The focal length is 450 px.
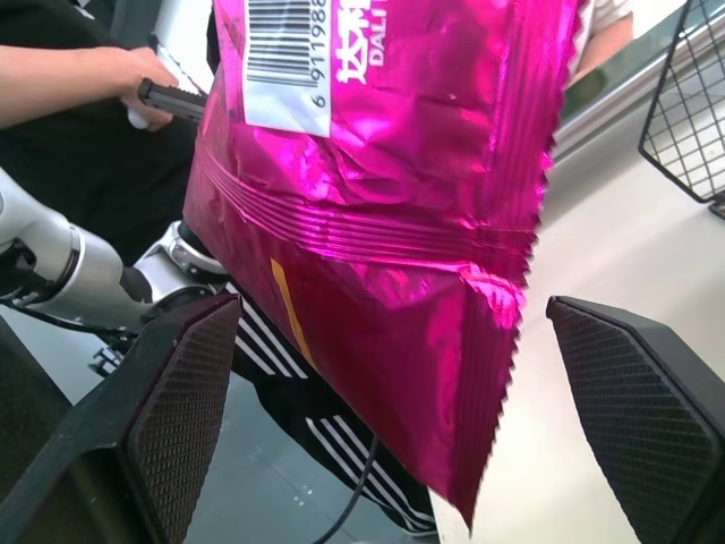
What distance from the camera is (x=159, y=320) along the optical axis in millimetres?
81

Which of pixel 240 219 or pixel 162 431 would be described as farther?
pixel 240 219

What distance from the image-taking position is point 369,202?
91 millimetres

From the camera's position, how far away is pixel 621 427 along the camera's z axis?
76mm

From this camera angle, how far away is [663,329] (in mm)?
76

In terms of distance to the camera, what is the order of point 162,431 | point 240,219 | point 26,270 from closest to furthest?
1. point 162,431
2. point 240,219
3. point 26,270

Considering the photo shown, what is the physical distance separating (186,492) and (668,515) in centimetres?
7.3

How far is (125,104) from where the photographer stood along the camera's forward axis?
0.660m

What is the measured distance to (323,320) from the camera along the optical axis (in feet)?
0.373

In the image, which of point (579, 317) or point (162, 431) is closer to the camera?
point (162, 431)

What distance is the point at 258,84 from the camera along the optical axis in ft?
0.347

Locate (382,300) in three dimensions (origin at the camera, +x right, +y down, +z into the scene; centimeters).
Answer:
(0.5, 0.6, 9.6)

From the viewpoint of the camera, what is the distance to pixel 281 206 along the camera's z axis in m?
0.110

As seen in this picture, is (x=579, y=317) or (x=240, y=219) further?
(x=240, y=219)

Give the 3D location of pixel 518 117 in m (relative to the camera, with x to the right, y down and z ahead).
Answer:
(0.027, -0.026, 0.074)

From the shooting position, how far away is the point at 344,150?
9.3 centimetres

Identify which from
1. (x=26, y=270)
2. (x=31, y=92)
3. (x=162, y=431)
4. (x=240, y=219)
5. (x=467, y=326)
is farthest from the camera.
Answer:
(x=31, y=92)

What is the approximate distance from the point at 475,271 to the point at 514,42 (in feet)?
0.129

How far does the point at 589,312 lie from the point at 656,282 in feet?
0.874

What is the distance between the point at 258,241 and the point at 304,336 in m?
0.029

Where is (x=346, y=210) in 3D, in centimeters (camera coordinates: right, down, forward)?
(-0.2, -1.3, 9.5)

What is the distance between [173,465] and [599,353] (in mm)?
76

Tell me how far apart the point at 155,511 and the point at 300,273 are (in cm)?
6.2
